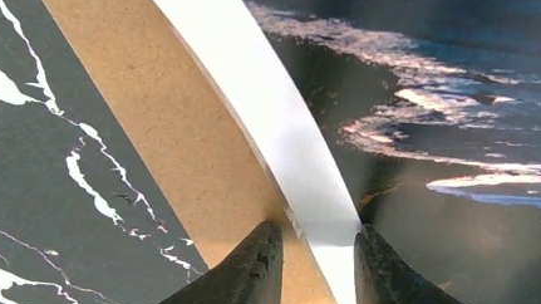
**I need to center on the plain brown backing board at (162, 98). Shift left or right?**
left

